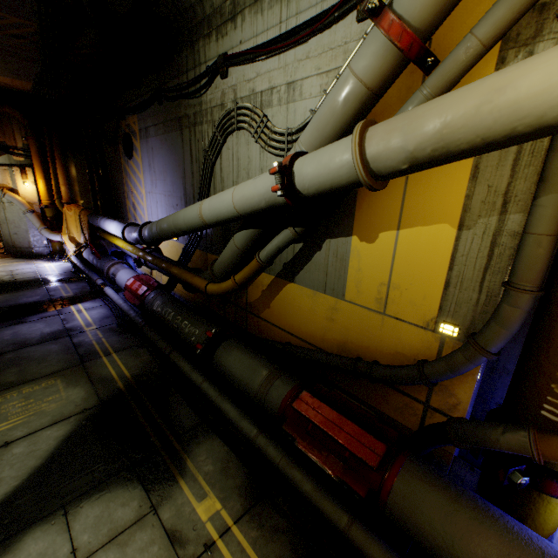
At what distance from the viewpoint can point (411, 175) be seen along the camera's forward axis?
11.0ft

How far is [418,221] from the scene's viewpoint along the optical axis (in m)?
3.40

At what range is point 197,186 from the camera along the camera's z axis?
6910 mm

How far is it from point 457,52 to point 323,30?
2053mm

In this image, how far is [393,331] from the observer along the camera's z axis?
3.90 metres

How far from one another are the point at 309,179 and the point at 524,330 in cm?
301

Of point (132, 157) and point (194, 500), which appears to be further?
point (132, 157)

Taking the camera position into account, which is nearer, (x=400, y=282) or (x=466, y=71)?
(x=466, y=71)

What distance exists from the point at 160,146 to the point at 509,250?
27.5 feet

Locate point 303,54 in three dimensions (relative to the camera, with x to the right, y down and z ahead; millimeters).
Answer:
(364, -3288, 4086)

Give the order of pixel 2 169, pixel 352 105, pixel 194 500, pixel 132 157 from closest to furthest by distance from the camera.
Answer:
1. pixel 352 105
2. pixel 194 500
3. pixel 132 157
4. pixel 2 169

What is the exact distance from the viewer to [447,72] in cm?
260

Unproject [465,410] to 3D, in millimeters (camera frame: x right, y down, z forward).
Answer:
(2282, 1608, 3420)

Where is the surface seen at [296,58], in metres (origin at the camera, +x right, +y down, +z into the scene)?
(0.26, -3.31, 4.20)

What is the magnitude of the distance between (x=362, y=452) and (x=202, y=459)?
7.16ft

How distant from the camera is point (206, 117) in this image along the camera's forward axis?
6.11 meters

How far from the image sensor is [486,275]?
9.87 feet

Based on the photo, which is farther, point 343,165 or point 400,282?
point 400,282

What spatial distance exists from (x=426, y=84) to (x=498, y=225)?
5.18 ft

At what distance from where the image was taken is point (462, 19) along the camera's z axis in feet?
9.02

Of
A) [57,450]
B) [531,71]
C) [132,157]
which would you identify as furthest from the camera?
[132,157]

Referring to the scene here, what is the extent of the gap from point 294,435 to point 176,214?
14.2 ft

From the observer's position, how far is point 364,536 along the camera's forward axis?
111 inches
